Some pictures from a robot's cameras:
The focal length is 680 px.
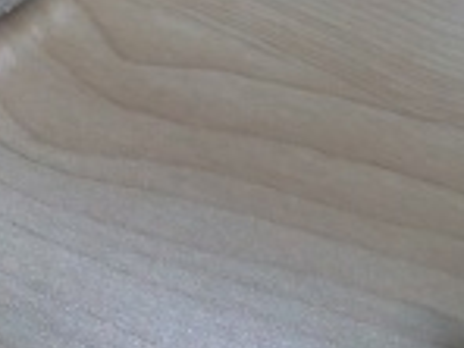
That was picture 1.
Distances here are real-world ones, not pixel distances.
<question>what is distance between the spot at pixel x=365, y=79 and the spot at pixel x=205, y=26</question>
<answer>About 3.3 cm.</answer>
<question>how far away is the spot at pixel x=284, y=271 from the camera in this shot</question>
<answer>About 11.2 cm.</answer>
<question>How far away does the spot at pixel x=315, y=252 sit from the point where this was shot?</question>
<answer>About 11.4 cm.</answer>
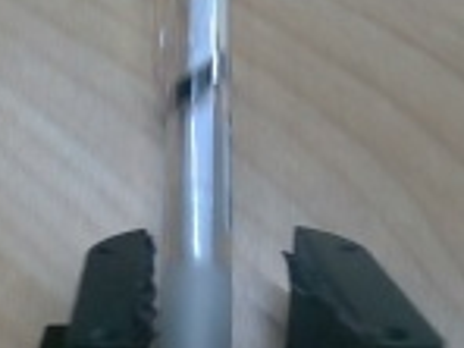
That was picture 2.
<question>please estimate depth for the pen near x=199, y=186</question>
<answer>About 10.1 cm.</answer>
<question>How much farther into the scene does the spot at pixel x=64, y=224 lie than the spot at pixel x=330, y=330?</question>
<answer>About 4.3 cm.</answer>
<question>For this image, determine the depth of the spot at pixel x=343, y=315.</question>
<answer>About 7.5 cm.</answer>
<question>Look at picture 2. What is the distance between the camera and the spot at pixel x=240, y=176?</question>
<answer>About 12.6 cm.</answer>
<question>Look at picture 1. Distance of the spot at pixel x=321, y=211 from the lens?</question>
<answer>About 11.9 cm.</answer>
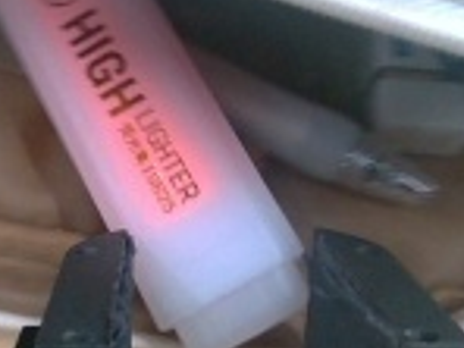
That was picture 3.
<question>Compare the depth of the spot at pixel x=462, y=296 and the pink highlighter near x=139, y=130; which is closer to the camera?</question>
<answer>The pink highlighter near x=139, y=130.</answer>
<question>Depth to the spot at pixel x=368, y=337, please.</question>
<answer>About 7.6 cm.</answer>
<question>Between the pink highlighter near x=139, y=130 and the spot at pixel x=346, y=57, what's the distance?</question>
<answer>About 5.8 cm.</answer>
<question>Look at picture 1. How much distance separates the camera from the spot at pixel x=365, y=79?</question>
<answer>About 13.6 cm.</answer>
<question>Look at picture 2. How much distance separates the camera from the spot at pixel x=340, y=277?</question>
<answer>About 8.2 cm.</answer>
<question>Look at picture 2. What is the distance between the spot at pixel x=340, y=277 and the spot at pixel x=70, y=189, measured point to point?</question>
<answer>About 5.9 cm.</answer>
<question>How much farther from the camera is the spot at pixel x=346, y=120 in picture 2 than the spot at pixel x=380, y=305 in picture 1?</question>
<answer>2.3 cm.</answer>
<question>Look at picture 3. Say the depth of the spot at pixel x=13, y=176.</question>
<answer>About 12.5 cm.</answer>
